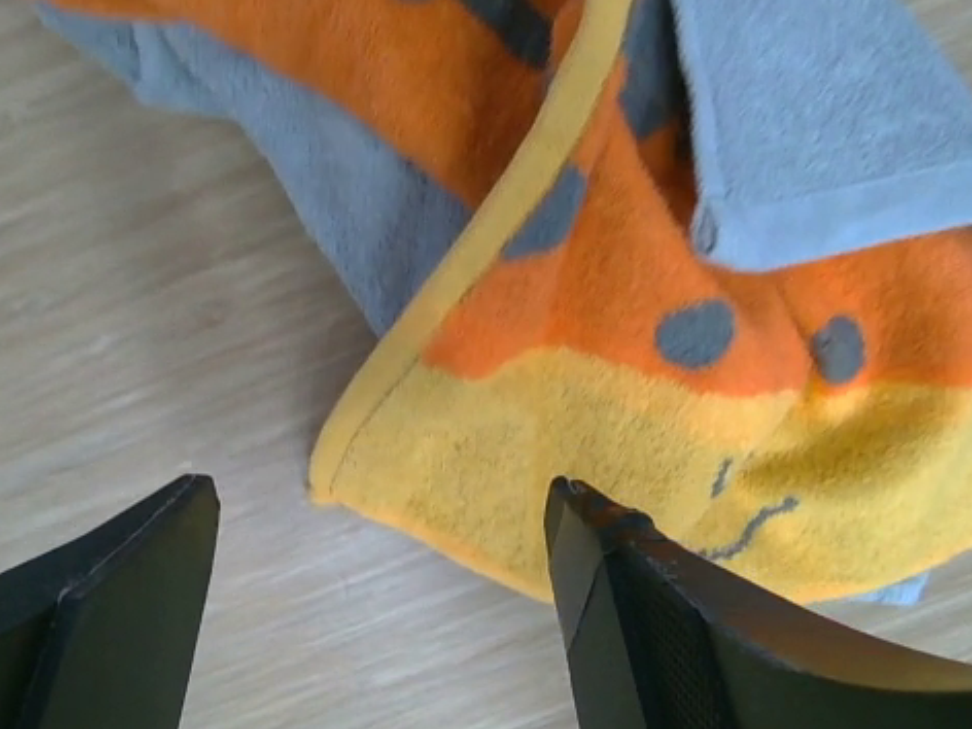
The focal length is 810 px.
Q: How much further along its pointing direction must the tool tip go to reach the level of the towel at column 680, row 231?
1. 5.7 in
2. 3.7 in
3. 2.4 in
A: 3. 2.4 in
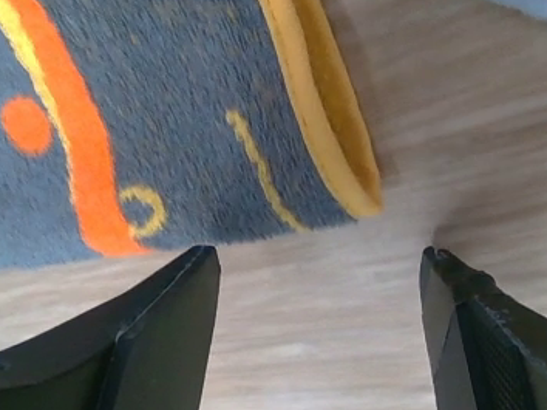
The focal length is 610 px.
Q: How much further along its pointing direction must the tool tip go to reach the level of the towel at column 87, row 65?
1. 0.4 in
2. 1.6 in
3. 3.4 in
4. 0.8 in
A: 2. 1.6 in
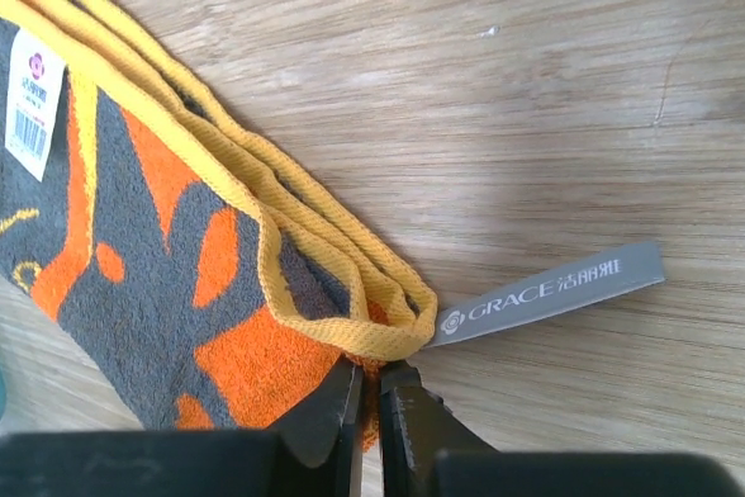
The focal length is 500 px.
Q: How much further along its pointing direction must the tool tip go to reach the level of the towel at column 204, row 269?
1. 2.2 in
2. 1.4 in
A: 2. 1.4 in
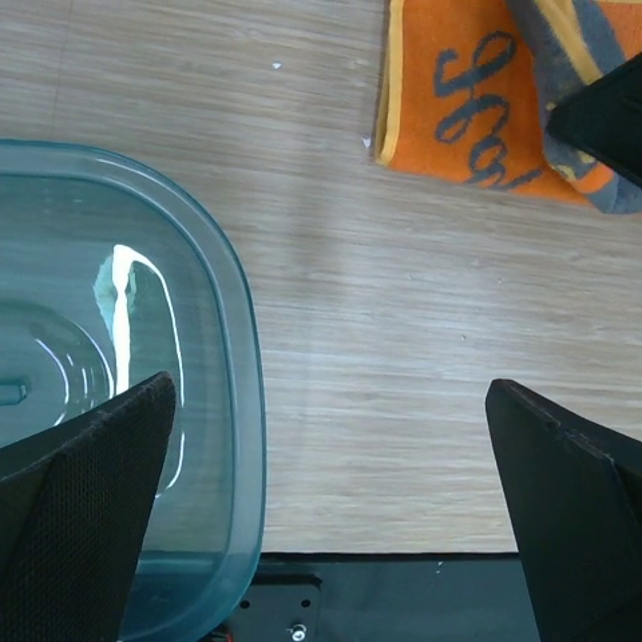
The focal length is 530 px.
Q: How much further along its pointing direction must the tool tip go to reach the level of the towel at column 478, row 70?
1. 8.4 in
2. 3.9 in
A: 1. 8.4 in
